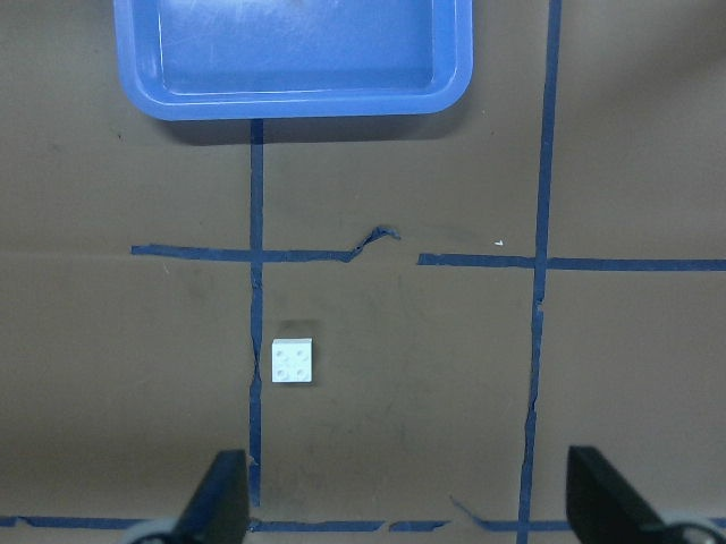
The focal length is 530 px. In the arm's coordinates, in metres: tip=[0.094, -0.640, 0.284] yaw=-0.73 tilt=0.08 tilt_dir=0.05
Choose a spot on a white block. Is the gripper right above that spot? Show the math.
White block: pixel (290, 351)
Spot straight below the gripper: (361, 322)
Error right in the picture ~ -0.058 m
Error up in the picture ~ -0.019 m
Picture right, in the arm's axes = (cos(yaw), sin(yaw)) = (cos(-0.73), sin(-0.73)) = (0.745, -0.667)
Picture up, in the arm's axes = (-sin(yaw), cos(yaw)) = (0.667, 0.745)
Move = error right * picture right + error up * picture up = -0.058 * (0.745, -0.667) + (-0.019) * (0.667, 0.745) = (-0.056, 0.025) m
Goal = tip + move = (0.094, -0.640) + (-0.056, 0.025) = (0.038, -0.615) m
Distance to move = sqrt((-0.056)**2 + 0.025**2) = 0.061 m
Lined up (within 0.02 m)? 0.061 >= 0.02, so no
